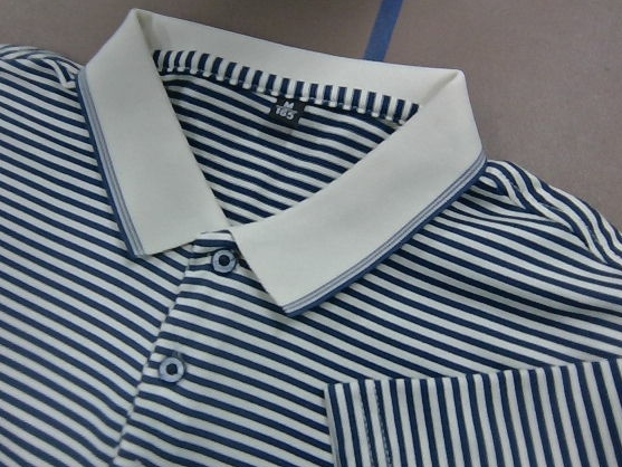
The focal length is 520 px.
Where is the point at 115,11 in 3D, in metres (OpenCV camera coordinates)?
(-0.100, -0.113, 0.259)

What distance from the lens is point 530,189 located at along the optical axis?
0.745 ft

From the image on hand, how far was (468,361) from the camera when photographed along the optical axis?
0.701 feet

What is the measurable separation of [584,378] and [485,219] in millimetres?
74

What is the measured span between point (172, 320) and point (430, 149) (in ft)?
0.434

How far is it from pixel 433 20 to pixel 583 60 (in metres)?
0.072

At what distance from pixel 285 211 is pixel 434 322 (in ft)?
0.262

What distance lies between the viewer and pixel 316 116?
0.776ft

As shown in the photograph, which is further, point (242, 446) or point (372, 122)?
point (372, 122)

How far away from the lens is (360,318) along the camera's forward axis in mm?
220

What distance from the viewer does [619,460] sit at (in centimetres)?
19.7

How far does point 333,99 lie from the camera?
0.767 ft

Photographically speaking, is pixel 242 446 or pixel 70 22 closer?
pixel 242 446

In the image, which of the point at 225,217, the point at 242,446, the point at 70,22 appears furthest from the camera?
the point at 70,22

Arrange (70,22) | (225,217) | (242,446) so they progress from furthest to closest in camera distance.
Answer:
(70,22)
(225,217)
(242,446)

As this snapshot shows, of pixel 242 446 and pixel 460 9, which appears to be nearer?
pixel 242 446

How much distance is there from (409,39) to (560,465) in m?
0.195

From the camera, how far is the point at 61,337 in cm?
22.3

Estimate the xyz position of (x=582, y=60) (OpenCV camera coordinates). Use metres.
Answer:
(0.128, -0.081, 0.242)

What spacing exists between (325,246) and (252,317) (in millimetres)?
44

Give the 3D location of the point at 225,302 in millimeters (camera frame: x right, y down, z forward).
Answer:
(-37, 29, 221)

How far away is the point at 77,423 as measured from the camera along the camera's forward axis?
21.5 cm

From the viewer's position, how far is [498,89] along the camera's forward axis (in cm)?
24.1
